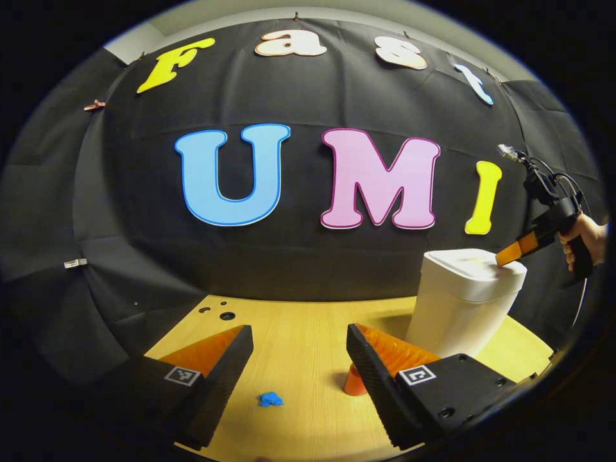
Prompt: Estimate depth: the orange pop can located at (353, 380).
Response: about 0.267 m

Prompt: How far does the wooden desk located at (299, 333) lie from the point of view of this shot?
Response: about 0.506 m

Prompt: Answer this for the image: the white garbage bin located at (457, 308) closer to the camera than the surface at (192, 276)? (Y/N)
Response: Y

